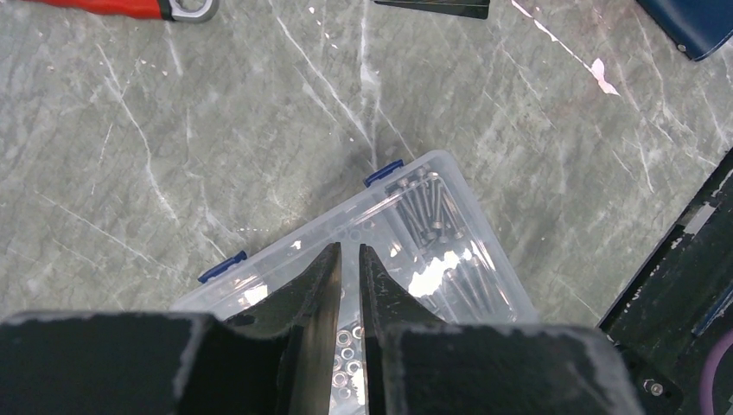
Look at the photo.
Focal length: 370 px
Measured from the camera, pixel (551, 41) is 11.0 inches away.
The image puts pixel (590, 29) at a depth of 11.1 inches.
In this photo, of pixel (649, 386) and pixel (26, 49), the more distant one is pixel (649, 386).
Pixel (291, 254) appears at a camera distance of 10.1 inches.
